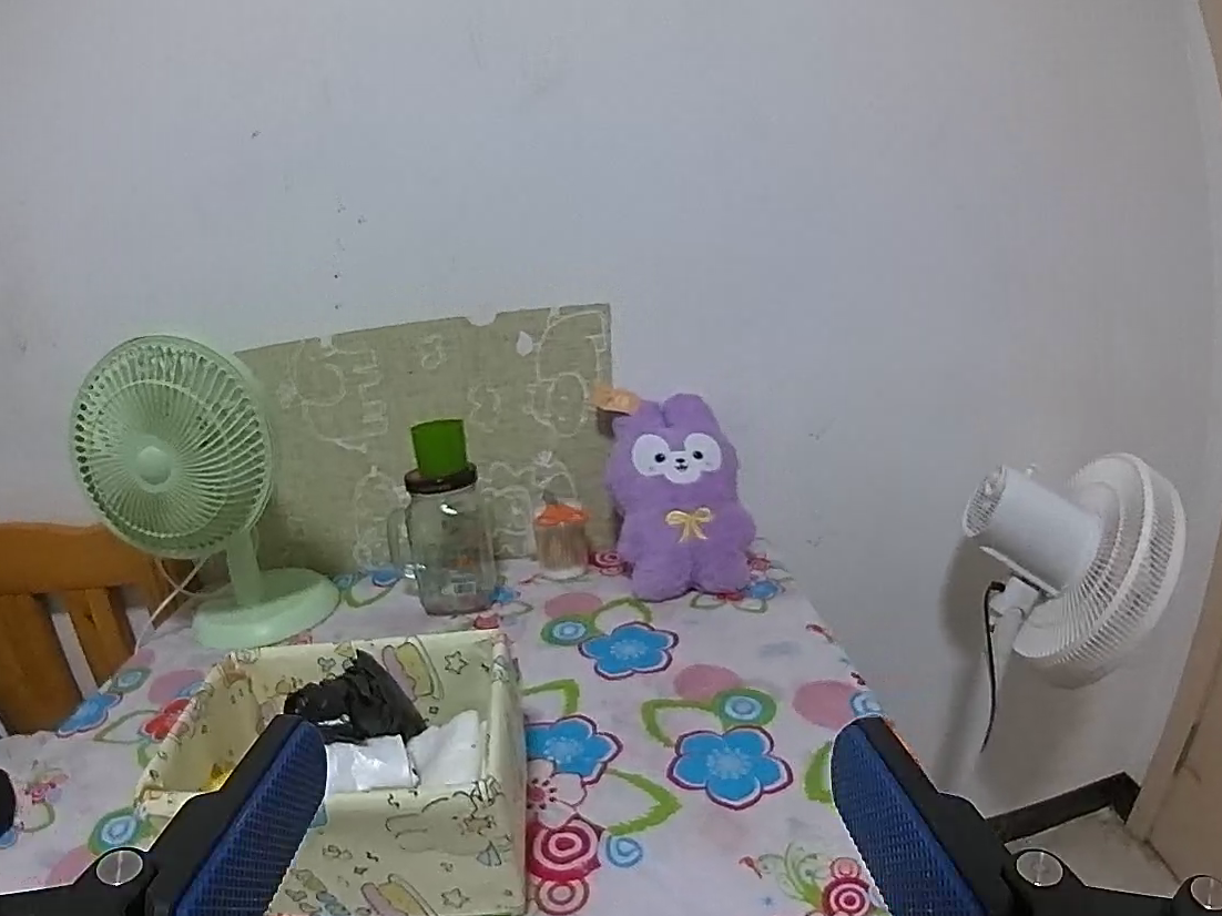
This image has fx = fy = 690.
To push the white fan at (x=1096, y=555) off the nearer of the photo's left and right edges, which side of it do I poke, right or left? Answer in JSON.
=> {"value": "left"}
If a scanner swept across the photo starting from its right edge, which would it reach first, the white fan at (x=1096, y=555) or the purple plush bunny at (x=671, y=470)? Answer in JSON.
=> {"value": "the white fan"}
